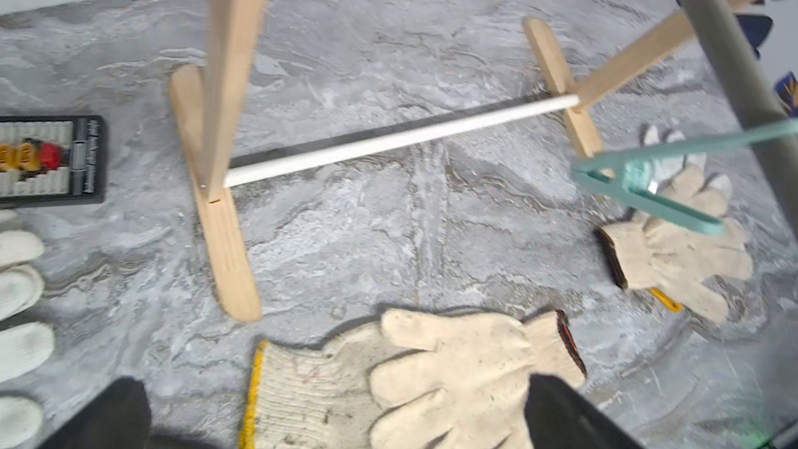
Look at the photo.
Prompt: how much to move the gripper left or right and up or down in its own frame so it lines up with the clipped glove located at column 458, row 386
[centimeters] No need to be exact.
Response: 10 centimeters to the right, 23 centimeters down

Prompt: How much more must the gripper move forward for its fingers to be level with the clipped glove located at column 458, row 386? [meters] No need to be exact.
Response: 0.18 meters

